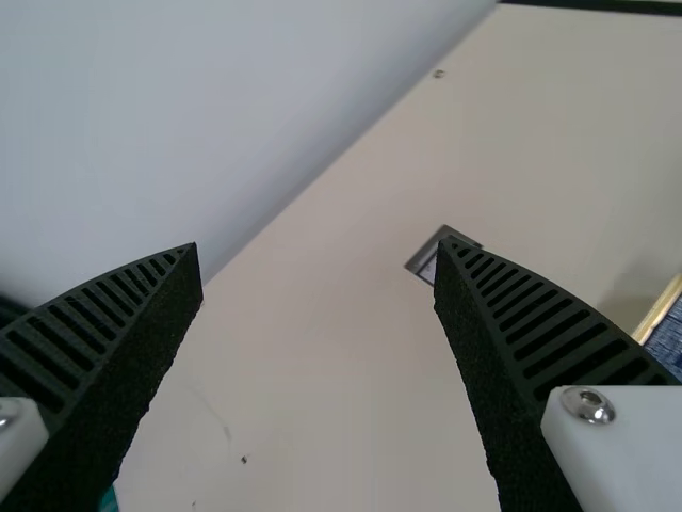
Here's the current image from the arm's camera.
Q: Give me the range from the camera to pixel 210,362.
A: 17.8 inches
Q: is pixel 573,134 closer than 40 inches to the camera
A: Yes
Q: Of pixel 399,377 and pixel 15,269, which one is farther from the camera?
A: Pixel 15,269
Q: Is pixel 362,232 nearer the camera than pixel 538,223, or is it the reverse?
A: Pixel 538,223
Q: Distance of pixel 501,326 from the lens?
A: 3.7 inches
